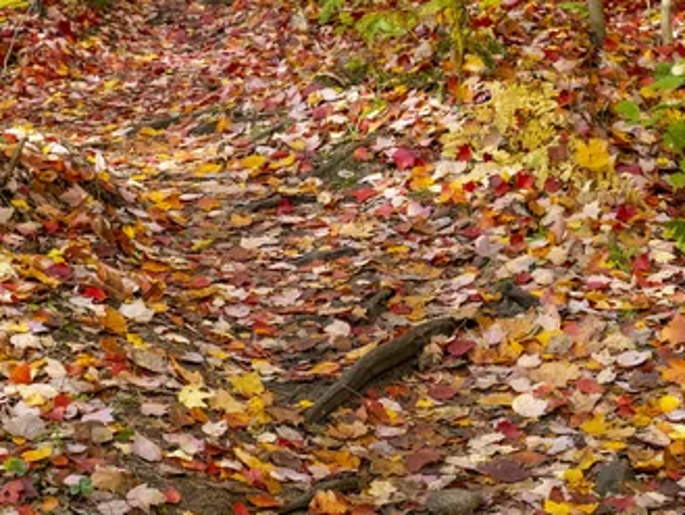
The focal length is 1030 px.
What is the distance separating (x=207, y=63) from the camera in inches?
360

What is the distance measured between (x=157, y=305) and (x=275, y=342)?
1.88ft

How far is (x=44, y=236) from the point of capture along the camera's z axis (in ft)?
15.8

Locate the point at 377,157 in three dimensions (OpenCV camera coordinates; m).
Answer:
(0.21, -0.61, 6.34)

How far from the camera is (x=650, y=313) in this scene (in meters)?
4.65

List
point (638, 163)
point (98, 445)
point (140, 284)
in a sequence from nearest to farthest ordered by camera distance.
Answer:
point (98, 445), point (140, 284), point (638, 163)

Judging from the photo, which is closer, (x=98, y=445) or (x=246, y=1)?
(x=98, y=445)

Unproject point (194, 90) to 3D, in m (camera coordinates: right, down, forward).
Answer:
(-1.22, -1.37, 8.44)

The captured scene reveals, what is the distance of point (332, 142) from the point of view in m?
6.68

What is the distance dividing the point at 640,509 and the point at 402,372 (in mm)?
1241

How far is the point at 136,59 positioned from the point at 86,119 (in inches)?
69.2

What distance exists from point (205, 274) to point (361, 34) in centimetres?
326

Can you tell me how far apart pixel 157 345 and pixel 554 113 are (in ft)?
9.03

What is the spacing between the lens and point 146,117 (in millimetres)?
7961

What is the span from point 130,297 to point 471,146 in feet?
7.61

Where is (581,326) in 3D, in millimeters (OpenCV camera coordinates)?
(1039, 301, 4619)

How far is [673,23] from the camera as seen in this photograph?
24.8 ft

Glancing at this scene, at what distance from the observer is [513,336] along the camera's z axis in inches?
183

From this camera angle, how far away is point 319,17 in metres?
8.86

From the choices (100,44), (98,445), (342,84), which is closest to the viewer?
(98,445)

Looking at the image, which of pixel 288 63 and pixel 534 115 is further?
pixel 288 63

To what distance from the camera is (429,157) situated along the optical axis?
611 centimetres

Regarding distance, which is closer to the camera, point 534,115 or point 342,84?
point 534,115
